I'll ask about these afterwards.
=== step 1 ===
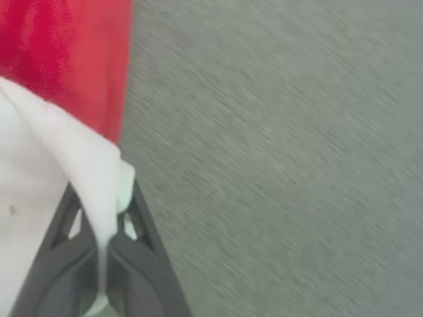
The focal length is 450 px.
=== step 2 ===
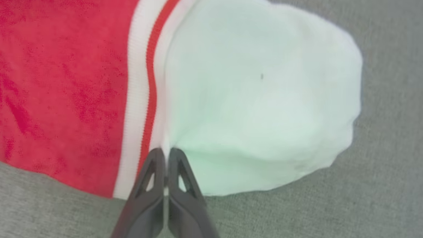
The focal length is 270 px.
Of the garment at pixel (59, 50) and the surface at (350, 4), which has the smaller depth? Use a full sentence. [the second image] Of the garment at pixel (59, 50) and the surface at (350, 4), the one in front from the camera's view is the garment at pixel (59, 50).
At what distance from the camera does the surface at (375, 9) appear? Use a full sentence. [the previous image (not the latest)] Measured from the camera, the surface at (375, 9) is 257 mm away.
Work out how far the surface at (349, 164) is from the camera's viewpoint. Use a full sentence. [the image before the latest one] Relative to the camera, the surface at (349, 164) sits at a depth of 226 mm.
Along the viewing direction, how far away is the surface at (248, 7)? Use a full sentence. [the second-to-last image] The camera sees the surface at (248, 7) at a depth of 218 mm.
